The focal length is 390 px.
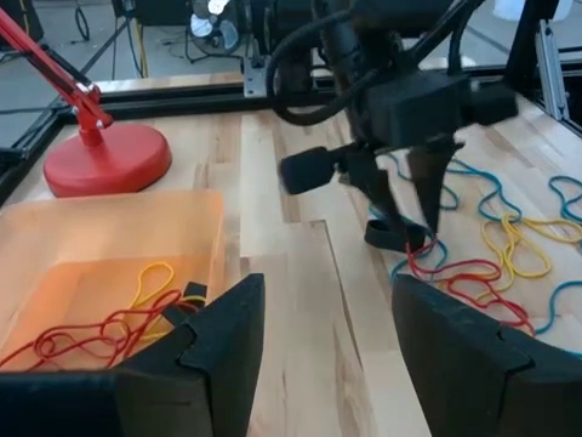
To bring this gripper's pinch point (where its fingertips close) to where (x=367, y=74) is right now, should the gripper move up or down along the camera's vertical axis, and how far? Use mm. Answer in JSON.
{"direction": "up", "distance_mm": 123}

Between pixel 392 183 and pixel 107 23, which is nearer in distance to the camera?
pixel 392 183

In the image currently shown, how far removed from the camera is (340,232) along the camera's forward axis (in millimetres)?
388

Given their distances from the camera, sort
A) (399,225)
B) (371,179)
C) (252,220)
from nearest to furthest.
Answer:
(371,179) → (399,225) → (252,220)

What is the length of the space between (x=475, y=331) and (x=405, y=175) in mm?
409

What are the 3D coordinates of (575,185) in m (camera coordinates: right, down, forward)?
(0.318, -0.037, 0.432)

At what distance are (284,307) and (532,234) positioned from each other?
251 mm

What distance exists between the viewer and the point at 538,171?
0.46 m

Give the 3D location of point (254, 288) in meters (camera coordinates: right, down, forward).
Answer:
(-0.009, 0.017, 0.094)

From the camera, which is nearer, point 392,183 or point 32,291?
point 32,291

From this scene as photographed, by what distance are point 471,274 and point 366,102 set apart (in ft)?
0.57

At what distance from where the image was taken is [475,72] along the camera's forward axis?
0.65m

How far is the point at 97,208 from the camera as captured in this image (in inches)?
13.62

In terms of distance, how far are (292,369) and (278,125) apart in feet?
1.25

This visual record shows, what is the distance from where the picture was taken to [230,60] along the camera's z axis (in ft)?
10.96

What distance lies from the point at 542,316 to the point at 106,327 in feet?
1.13

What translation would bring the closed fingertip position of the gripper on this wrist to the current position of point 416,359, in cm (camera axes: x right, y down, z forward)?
(1.8, 1.2, -2.0)

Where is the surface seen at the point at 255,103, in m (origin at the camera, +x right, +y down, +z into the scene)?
(-0.055, -0.178, 0.611)

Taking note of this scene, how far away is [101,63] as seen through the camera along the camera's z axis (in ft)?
10.78

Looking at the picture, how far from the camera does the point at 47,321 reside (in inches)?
12.47

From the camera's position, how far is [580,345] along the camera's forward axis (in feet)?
0.92

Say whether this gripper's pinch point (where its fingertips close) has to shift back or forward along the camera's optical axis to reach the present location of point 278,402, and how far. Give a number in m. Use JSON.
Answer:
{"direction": "forward", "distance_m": 0.150}

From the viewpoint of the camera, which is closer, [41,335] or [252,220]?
[41,335]

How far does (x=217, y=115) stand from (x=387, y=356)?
44.9 cm

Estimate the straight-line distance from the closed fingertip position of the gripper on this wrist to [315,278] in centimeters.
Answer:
23.7

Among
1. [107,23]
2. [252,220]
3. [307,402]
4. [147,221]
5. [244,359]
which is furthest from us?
[107,23]

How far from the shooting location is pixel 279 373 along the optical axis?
0.905 feet
